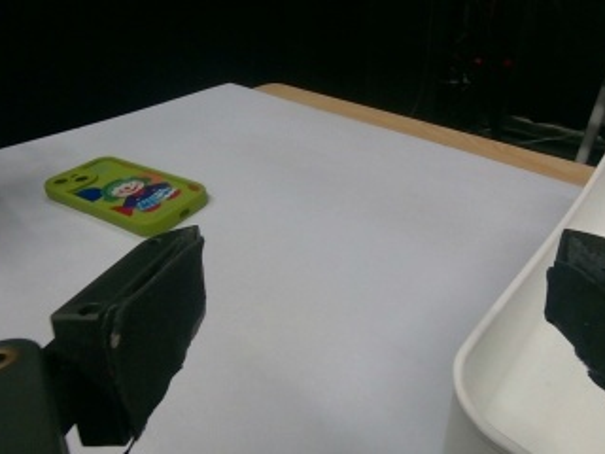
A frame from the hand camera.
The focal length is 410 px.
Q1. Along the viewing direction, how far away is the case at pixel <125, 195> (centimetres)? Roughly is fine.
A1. Depth: 39 centimetres.

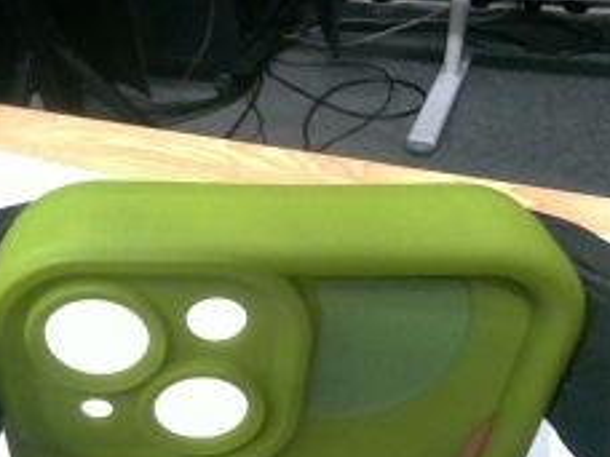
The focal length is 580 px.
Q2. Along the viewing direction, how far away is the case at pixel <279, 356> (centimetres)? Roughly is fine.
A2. Depth: 7 centimetres.

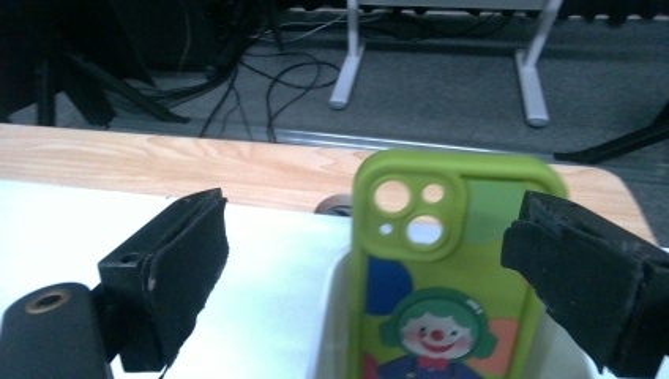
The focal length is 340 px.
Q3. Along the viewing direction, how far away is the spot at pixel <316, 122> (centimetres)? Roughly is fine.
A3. Depth: 136 centimetres.

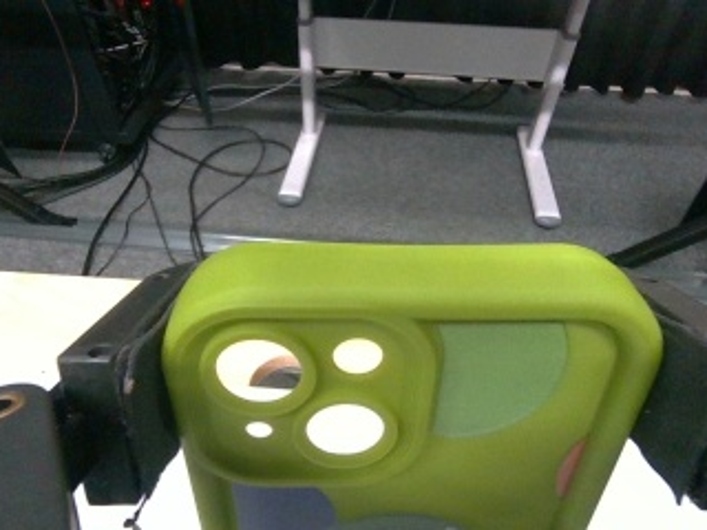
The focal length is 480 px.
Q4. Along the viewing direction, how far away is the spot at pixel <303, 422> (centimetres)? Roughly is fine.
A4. Depth: 8 centimetres.

